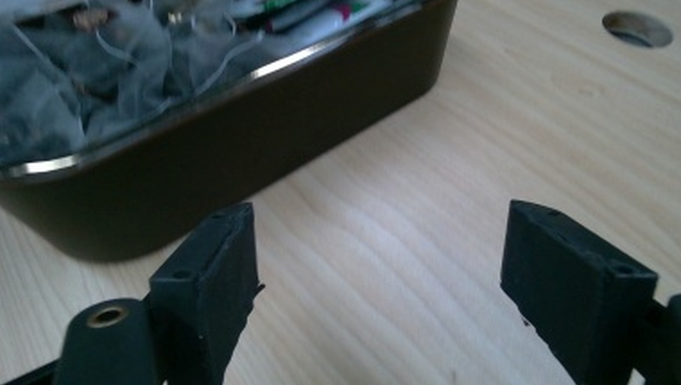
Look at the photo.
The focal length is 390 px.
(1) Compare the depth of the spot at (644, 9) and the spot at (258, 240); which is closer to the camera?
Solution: the spot at (258, 240)
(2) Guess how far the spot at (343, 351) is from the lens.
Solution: about 15.7 cm
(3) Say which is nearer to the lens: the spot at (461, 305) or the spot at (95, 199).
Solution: the spot at (95, 199)
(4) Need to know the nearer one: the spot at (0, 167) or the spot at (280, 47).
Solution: the spot at (0, 167)
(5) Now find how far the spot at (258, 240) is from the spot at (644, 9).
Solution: about 35.2 cm
